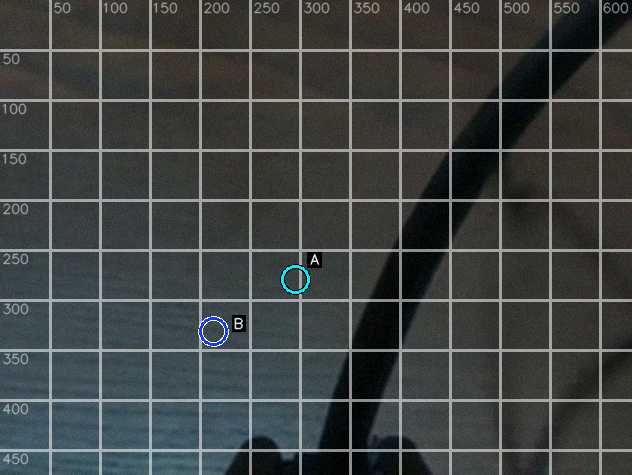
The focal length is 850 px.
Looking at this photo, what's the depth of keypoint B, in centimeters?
Approximately 26.2 centimetres
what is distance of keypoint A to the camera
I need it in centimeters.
Approximately 26.4 centimetres
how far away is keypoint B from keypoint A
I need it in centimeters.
Approximately 2.9 centimetres
